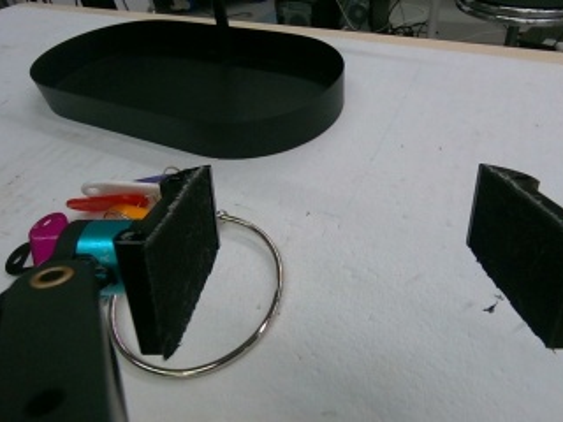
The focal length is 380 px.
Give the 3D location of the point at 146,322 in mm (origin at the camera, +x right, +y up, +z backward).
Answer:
(-27, -22, -78)

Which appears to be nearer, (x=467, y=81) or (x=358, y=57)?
(x=467, y=81)

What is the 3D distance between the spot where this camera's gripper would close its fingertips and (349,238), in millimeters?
98

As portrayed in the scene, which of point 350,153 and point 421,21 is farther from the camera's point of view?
point 421,21

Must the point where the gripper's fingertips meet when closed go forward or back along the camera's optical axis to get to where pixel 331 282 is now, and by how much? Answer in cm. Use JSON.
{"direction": "forward", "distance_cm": 7.7}

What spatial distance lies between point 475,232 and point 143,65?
1.311ft

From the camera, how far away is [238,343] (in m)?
0.172

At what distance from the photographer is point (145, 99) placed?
1.168 feet

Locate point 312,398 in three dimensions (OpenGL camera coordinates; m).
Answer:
(0.012, -0.074, -0.150)

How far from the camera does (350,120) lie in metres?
0.293

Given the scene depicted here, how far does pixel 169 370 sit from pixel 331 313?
0.074 m

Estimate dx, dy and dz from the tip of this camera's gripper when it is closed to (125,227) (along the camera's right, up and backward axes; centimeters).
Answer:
(-5.2, 0.3, 2.5)

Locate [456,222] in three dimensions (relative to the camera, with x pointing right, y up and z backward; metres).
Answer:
(0.098, -0.006, -0.206)

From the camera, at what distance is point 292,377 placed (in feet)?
0.517

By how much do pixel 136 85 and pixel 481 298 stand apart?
35.2 cm

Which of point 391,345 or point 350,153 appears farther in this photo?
point 350,153

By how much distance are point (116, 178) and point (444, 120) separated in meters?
0.240

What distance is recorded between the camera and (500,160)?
0.238m

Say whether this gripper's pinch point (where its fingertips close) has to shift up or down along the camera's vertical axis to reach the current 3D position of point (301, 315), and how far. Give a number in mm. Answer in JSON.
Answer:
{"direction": "down", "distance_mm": 42}

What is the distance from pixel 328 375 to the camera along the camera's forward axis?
0.156 metres

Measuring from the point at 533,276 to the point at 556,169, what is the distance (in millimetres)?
194

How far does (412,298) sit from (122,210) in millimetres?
167

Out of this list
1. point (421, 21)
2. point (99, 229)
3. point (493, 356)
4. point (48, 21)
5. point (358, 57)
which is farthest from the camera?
point (421, 21)

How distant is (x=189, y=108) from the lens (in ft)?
1.099

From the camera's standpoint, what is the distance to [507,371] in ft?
0.478

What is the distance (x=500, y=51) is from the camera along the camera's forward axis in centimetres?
37.0

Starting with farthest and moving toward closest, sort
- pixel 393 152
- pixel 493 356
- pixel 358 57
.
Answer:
pixel 358 57 > pixel 393 152 > pixel 493 356
